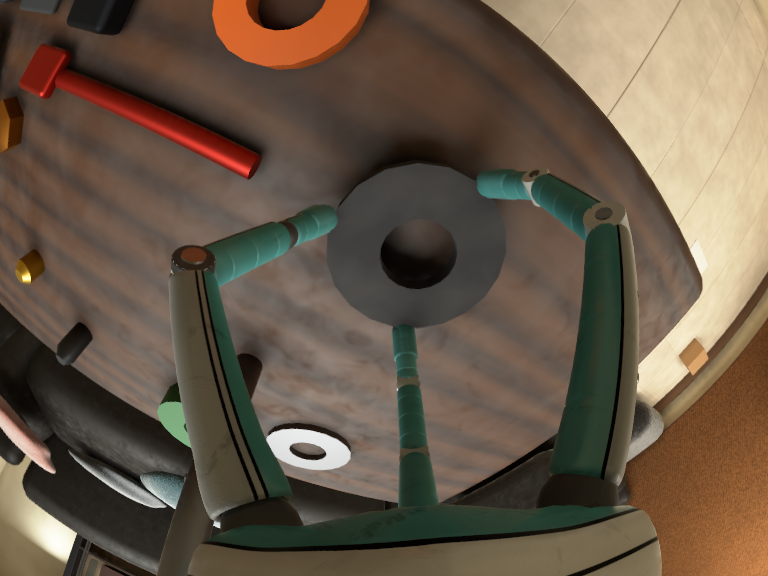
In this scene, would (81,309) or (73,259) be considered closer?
(73,259)

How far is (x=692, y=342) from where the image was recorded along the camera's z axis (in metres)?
1.42

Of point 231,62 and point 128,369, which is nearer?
point 231,62

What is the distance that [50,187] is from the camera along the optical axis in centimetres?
15.8

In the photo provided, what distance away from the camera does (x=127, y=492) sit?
106.5cm

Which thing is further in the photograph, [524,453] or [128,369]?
[524,453]

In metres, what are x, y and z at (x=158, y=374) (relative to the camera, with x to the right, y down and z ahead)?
(-0.243, 0.093, 0.272)

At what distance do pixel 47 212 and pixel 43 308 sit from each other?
15.6cm

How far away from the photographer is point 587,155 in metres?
0.17

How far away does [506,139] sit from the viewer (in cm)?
16.4

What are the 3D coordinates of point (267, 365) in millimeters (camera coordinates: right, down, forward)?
(-102, 68, 258)

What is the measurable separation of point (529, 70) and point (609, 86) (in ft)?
3.61

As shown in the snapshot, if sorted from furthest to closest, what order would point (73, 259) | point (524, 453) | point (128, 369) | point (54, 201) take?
1. point (524, 453)
2. point (128, 369)
3. point (73, 259)
4. point (54, 201)

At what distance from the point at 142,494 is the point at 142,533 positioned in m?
0.40

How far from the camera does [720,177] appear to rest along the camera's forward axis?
85.9 centimetres

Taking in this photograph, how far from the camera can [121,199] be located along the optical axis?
17.4 centimetres

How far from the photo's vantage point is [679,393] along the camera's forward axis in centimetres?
163.2

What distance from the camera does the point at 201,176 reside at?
0.17 m

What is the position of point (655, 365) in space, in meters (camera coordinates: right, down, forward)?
(1.811, 0.517, 1.522)

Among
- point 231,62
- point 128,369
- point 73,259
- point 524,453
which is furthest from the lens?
point 524,453

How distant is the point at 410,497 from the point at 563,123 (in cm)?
21.2

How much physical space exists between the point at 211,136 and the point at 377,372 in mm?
216

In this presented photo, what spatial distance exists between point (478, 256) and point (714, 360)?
2.92 m
